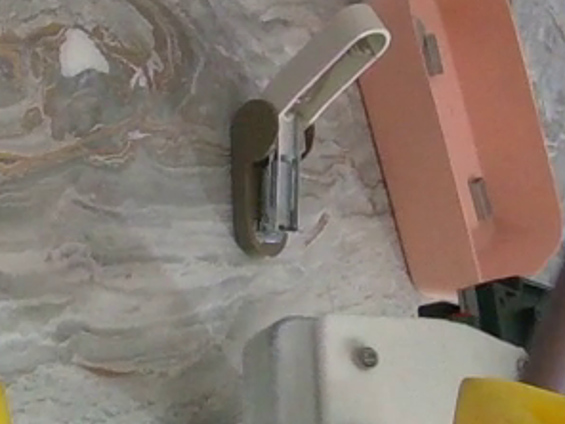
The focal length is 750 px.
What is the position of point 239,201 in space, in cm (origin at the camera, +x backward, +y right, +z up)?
(-31.9, -1.8, 0.5)

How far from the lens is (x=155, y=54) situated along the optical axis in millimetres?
294

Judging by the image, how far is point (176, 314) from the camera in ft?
0.954

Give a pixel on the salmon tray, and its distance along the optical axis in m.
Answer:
(499,157), 0.495 m

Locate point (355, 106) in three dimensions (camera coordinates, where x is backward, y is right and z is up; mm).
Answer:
(-404, 39, 57)

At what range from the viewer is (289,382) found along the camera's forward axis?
175 mm

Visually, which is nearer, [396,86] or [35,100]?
[35,100]

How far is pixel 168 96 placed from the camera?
0.297m

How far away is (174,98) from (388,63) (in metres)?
0.135

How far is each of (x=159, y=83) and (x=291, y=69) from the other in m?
0.054

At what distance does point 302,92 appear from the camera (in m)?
0.304

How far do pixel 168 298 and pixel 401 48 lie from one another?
17.9cm

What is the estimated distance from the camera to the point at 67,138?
0.258 metres

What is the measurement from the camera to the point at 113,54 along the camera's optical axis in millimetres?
278

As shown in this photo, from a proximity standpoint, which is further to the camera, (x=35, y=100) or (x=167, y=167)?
(x=167, y=167)

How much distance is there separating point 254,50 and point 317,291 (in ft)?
0.382

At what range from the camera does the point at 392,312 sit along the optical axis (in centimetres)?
40.9

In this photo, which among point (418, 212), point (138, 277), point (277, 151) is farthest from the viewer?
point (418, 212)

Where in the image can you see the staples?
(434,48)
